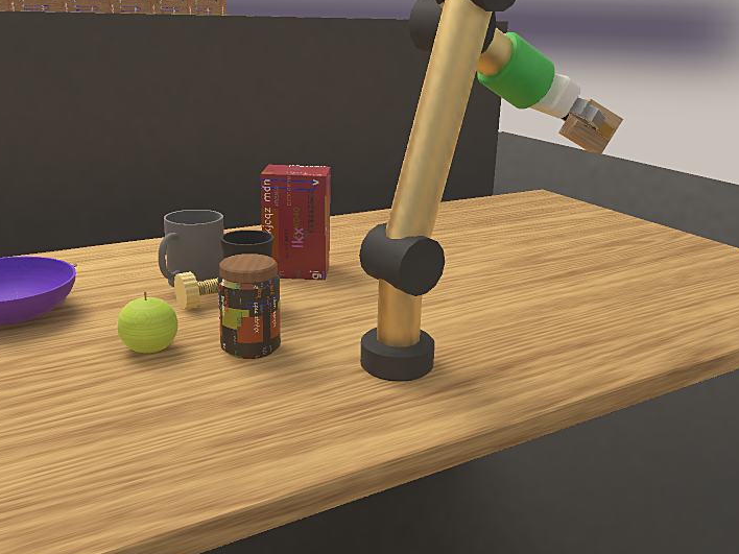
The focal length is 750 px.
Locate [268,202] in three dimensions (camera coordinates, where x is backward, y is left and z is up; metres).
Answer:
(-1.080, 0.144, 0.106)

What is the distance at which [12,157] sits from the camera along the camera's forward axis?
1302 millimetres

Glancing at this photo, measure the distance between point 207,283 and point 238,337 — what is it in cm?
17.8

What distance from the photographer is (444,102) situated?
2.495ft

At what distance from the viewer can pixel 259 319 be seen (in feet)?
2.76

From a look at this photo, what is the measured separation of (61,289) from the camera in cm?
92.8

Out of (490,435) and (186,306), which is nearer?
(490,435)

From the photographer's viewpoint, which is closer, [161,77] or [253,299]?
[253,299]

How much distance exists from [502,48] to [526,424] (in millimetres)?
400

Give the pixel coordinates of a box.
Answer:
[298, 219]

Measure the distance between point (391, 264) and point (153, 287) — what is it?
44.0cm

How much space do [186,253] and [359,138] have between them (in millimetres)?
703

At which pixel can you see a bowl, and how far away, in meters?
[8, 285], 1.016 meters

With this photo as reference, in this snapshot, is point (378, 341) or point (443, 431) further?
point (378, 341)

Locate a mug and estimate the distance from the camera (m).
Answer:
(191, 244), 1.039 m

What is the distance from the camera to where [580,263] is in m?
1.23

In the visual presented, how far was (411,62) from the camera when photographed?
5.448ft

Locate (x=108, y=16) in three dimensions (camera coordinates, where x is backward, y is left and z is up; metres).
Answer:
(-1.315, 0.453, 0.452)

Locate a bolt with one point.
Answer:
(192, 289)

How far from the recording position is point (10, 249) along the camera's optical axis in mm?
1346

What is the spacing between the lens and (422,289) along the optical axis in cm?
79.6
